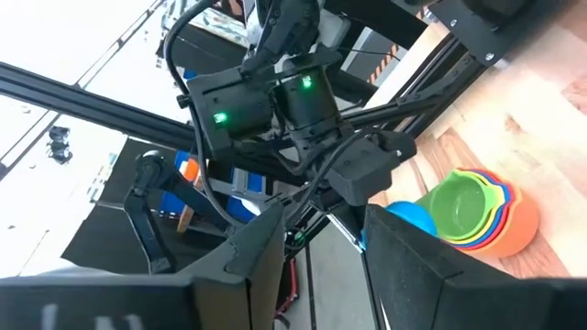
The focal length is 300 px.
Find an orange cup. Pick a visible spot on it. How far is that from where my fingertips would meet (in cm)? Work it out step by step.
Where the fingertips would meet: at (328, 219), depth ≈ 10.9 cm
Orange cup: at (520, 228), depth ≈ 26.3 cm
Forward = object depth - fingertip depth = 26.3 - 10.9 = 15.4 cm
Right of the fingertips ≈ 18.6 cm
Down from the fingertips ≈ 3.5 cm
Total distance = √(forward² + right² + down²) = √(15.4² + 18.6² + 3.5²) = 24.4 cm
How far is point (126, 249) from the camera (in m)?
2.347
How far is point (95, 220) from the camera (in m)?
2.380
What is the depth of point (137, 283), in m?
0.034
